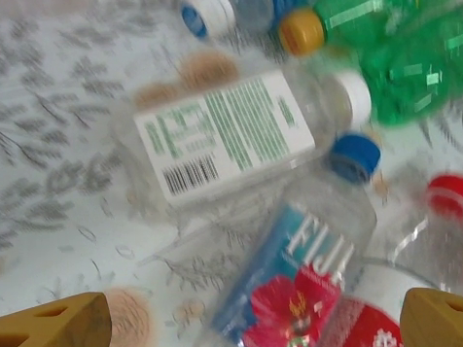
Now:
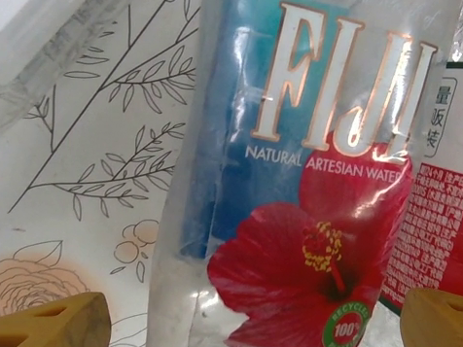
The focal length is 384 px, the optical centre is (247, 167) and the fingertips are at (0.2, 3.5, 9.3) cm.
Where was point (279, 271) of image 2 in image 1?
[278, 306]
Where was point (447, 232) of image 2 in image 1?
[350, 326]
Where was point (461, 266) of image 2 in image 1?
[351, 340]
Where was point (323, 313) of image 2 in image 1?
[290, 336]
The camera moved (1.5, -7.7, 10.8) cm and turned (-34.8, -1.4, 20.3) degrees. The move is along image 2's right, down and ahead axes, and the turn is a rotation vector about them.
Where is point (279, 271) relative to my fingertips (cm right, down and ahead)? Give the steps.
In image 1: (278, 306)
Lens distortion: small
Corrected for the turn = (278, 306) rotated by (34.8, 1.4, -20.3) degrees = (291, 49)
Parallax in y = 49 - 271 = -222 px
Pixels from centre = 49 - 167 = -118 px
Depth = (focal length × move down - pixels from centre × move ahead) / parallax = (384 × (-7.7) - (-118) × 10.8) / (-222) = (-2956.8 - (-1274.4)) / (-222) = -1682.4 / (-222) = 7.6 cm
Right of the camera = (x - centre x) × depth / focal length = (279 - 247) × 7.6 / 384 = 0.6 cm
Down from the camera = (y - centre y) × depth / focal length = (271 - 167) × 7.6 / 384 = 2.1 cm
Offset = (right, down, depth) - fingertips = (0.6, 2.1, 7.6) - (0.2, 3.5, 9.3) = (0.4, -1.4, -1.7) cm
Between the fingers? no
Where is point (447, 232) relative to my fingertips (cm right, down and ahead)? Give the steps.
In image 1: (350, 326)
Lens distortion: small
Corrected for the turn = (350, 326) rotated by (34.8, 1.4, -20.3) degrees = (364, 42)
Parallax in y = 42 - 232 = -190 px
Pixels from centre = 42 - 167 = -125 px
Depth = (focal length × move down - pixels from centre × move ahead) / parallax = (384 × (-7.7) - (-125) × 10.8) / (-190) = (-2956.8 - (-1350)) / (-190) = -1606.8 / (-190) = 8.5 cm
Right of the camera = (x - centre x) × depth / focal length = (447 - 247) × 8.5 / 384 = 4.4 cm
Down from the camera = (y - centre y) × depth / focal length = (232 - 167) × 8.5 / 384 = 1.4 cm
Offset = (right, down, depth) - fingertips = (4.4, 1.4, 8.5) - (0.2, 3.5, 9.3) = (4.2, -2.1, -0.8) cm
Between the fingers? no
